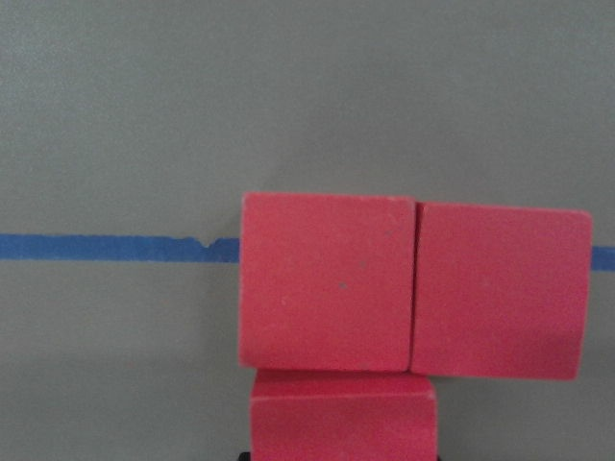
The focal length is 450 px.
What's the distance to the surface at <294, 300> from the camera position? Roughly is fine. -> 13 cm.
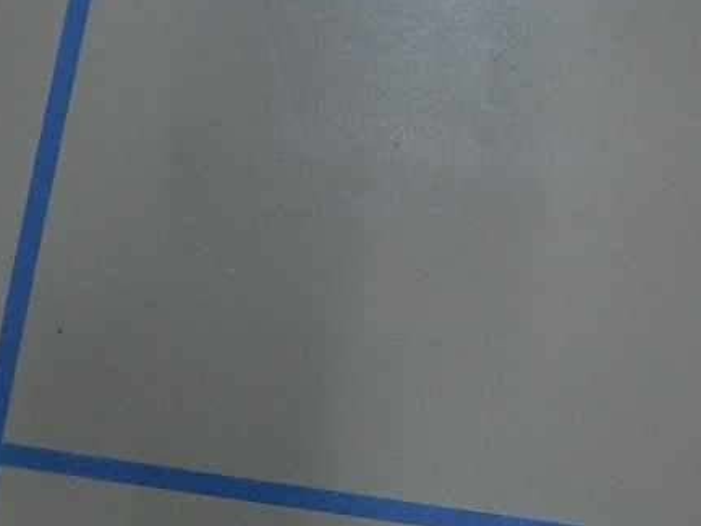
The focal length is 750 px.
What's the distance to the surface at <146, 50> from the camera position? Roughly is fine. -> 35 cm.
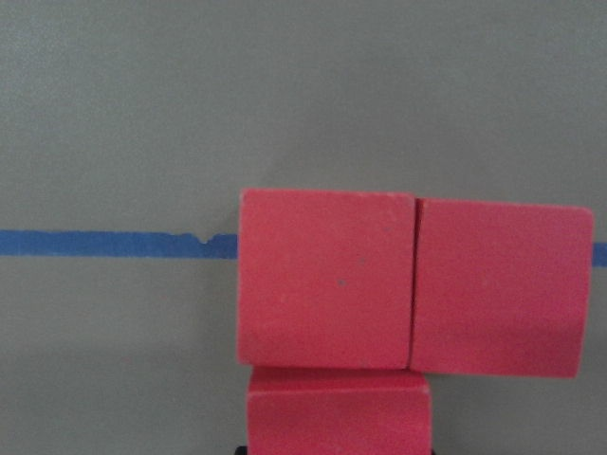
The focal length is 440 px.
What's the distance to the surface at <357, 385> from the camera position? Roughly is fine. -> 12 cm.
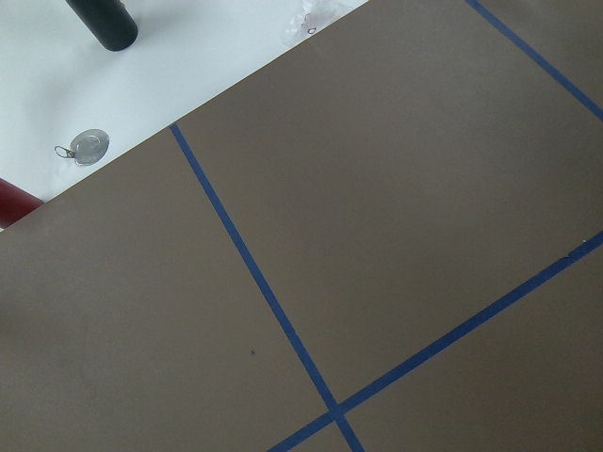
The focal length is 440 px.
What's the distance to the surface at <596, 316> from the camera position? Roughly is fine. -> 40 cm.
